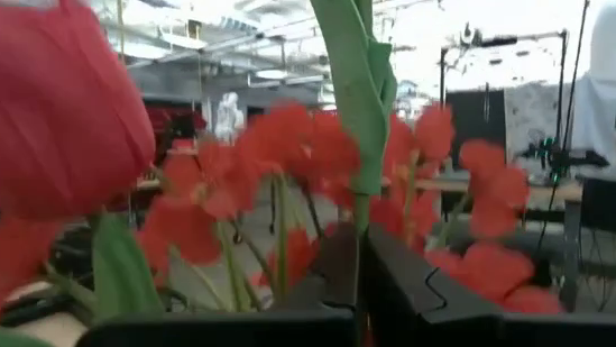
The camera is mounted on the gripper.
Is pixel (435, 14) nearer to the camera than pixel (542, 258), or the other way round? pixel (542, 258)
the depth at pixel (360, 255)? 0.3 feet
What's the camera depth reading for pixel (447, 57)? 12.3 feet
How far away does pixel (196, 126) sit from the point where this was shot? 16.7 feet
